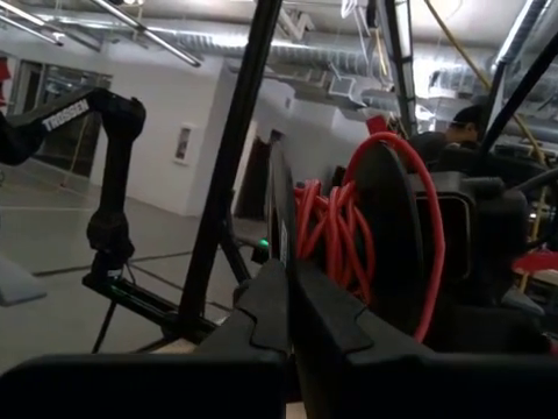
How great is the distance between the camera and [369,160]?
14.2cm

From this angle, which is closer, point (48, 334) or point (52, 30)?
point (48, 334)

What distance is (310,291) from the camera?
3.24 inches

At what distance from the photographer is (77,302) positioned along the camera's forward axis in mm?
2361

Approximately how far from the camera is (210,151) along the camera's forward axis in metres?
5.563

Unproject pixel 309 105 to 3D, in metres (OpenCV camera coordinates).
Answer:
(0.447, -1.539, 5.637)

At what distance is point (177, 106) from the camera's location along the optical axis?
17.845ft

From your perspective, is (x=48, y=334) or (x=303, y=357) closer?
(x=303, y=357)

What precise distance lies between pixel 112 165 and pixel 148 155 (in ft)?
16.490

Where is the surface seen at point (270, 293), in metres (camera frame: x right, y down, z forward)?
(-0.002, 0.018, 0.080)

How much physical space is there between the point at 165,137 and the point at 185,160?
435mm

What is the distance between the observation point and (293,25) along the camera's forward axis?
4.186 meters

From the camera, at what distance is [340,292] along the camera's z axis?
0.082 metres

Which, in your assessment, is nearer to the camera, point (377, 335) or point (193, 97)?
point (377, 335)

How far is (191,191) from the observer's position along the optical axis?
5.523m

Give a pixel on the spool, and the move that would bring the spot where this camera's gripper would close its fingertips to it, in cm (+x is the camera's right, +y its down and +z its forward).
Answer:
(279, 221), offset (-0.3, -1.5, 0.8)

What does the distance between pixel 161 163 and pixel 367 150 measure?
18.578 ft

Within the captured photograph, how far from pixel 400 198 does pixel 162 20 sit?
5.482 metres
